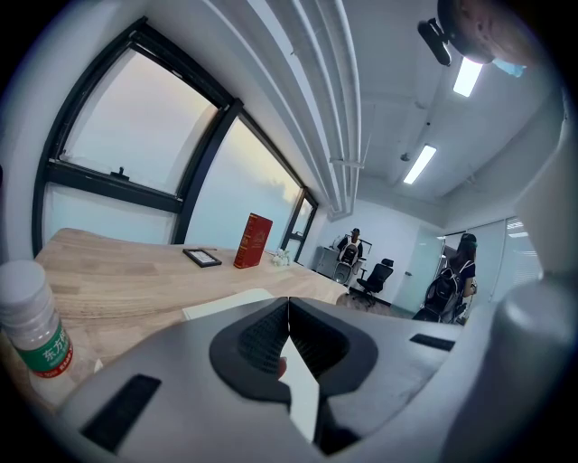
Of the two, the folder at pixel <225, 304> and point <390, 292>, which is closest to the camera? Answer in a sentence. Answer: Between the folder at pixel <225, 304> and point <390, 292>, the lens is nearest to the folder at pixel <225, 304>.
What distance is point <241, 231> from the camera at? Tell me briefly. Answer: Point <241, 231> is at a depth of 4.7 feet.
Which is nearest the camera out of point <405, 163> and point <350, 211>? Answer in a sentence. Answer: For point <405, 163> versus point <350, 211>, closer to the camera is point <405, 163>.
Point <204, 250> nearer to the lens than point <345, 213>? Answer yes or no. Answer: Yes
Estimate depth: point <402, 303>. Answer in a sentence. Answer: The estimated depth of point <402, 303> from the camera is 8.4 feet.
